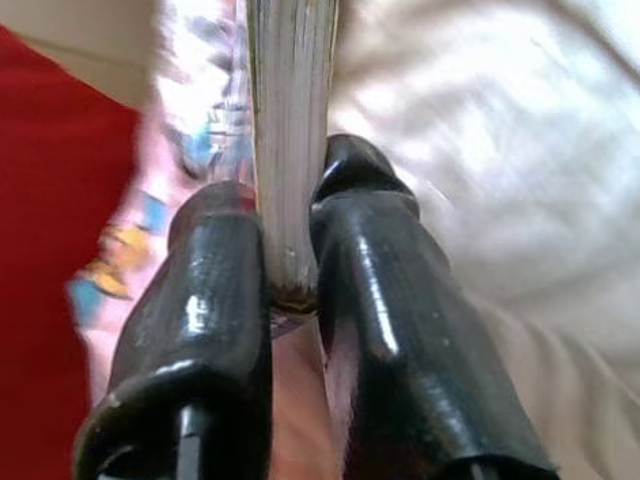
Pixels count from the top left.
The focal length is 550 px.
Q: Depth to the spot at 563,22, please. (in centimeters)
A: 18.9
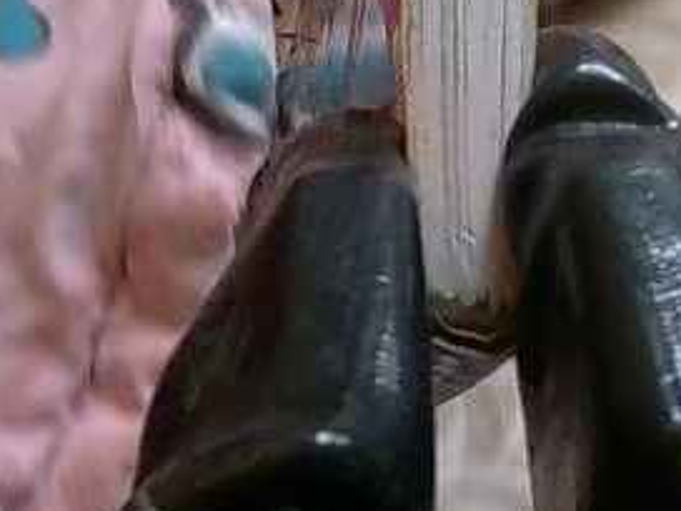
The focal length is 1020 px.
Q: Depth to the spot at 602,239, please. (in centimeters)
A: 6.4
